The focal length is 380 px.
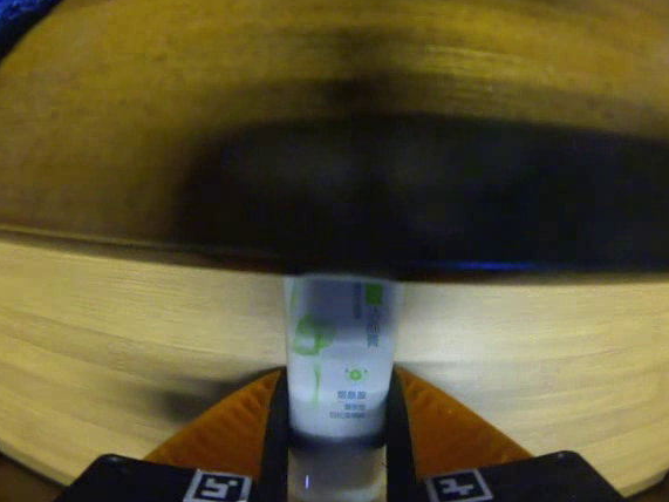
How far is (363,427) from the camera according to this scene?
115 millimetres

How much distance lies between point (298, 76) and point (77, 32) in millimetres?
46

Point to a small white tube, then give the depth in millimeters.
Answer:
(339, 377), 114 millimeters

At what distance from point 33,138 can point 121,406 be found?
0.497 feet

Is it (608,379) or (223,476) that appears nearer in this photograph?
(223,476)

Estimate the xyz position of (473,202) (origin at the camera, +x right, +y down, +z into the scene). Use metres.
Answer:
(0.015, -0.006, 0.039)

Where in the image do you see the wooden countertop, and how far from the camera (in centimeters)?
(239,60), 4.2 centimeters

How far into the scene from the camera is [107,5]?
0.047m

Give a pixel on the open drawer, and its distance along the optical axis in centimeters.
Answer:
[110,340], 14.4 centimeters

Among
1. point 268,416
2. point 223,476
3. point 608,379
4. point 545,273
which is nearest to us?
point 545,273

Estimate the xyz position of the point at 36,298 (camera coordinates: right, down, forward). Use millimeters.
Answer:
(-148, 30, 148)

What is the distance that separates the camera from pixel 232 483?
6.5 centimetres

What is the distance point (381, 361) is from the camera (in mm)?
115

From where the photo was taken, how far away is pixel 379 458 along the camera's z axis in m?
0.119

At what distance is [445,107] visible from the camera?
0.041 m

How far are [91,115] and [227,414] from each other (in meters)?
0.103

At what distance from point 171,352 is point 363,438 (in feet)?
0.277

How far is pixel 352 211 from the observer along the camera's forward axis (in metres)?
0.039

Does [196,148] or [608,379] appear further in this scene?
[608,379]

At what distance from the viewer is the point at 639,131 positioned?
40mm
